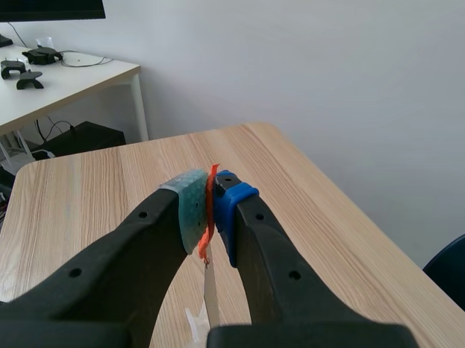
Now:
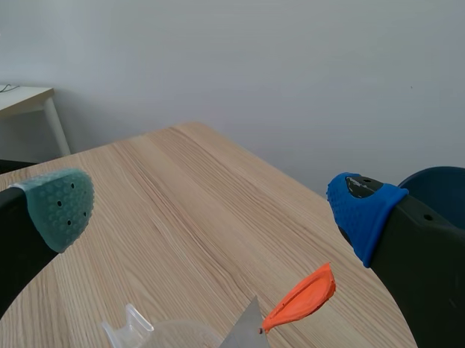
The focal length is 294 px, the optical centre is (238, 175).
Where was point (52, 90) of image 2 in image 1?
[139, 67]
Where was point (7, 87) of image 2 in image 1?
[103, 60]
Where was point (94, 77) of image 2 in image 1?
[178, 60]
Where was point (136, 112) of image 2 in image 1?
[210, 98]
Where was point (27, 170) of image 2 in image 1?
[117, 149]
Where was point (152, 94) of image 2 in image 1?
[228, 83]
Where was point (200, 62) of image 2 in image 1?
[280, 61]
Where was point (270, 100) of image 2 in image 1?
[344, 107]
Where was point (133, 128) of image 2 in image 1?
[205, 112]
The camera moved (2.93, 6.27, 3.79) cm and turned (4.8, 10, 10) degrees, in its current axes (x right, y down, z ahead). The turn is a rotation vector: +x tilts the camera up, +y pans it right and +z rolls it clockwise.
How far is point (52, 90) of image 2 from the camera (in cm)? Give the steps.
In image 1: (139, 67)
Lens distortion: small
Corrected for the turn = (139, 67) rotated by (-4.8, -10, -10) degrees = (65, 111)
Parallax in y = 111 - 90 = 21 px
Pixels from centre = 111 - 175 = -64 px
Depth = (focal length · move down - pixels from centre · move ahead) / parallax = (294 · 6.27 - (-64) · 3.79) / 21 = (1843.38 - (-242.56)) / 21 = 2085.94 / 21 = 99.3 cm
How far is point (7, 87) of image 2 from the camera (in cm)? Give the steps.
In image 1: (103, 60)
Lens distortion: too large to triangulate
Depth by eye ≈ 100.6 cm
